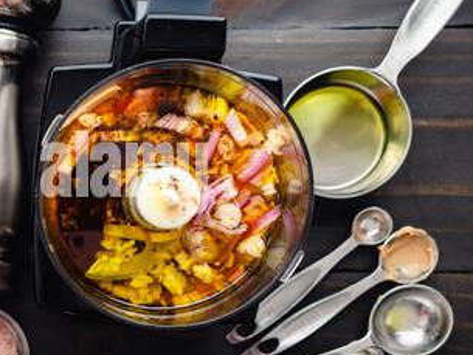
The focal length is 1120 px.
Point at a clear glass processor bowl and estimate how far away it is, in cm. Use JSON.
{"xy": [287, 189], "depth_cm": 53.3}
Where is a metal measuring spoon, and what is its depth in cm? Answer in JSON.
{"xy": [386, 332], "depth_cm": 60.6}
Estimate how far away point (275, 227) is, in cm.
53.5
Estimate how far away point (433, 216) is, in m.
0.608
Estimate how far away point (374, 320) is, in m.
0.604
